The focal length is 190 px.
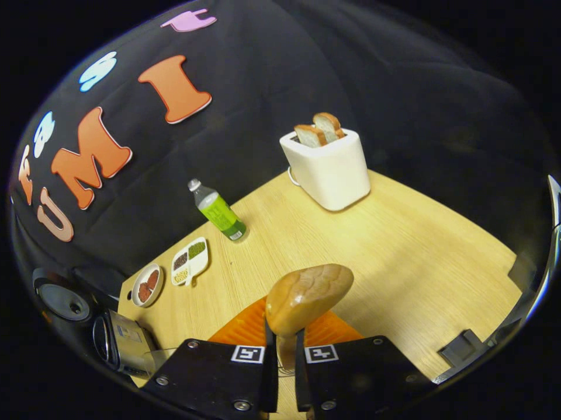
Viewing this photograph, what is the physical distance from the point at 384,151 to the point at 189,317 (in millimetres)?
890

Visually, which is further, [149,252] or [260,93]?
[149,252]

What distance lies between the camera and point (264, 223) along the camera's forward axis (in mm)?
483

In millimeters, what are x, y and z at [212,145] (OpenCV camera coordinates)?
(-217, -235, 538)

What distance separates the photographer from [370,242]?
303mm

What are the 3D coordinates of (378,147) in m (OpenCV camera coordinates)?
(0.395, -0.287, 0.642)

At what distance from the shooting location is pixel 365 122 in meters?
0.601

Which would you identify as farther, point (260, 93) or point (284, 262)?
point (260, 93)

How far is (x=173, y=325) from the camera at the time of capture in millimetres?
330

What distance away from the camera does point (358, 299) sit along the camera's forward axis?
0.234m

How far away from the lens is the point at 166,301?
0.408 metres

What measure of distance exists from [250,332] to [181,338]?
1.303 ft

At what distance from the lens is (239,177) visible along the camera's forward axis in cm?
63.3

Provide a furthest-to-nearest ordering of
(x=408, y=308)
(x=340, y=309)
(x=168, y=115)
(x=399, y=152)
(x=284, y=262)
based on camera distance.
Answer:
1. (x=399, y=152)
2. (x=168, y=115)
3. (x=284, y=262)
4. (x=340, y=309)
5. (x=408, y=308)

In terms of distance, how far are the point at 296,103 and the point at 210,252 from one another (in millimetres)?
613

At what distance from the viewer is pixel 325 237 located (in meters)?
0.361

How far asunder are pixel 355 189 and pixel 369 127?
45.2 cm
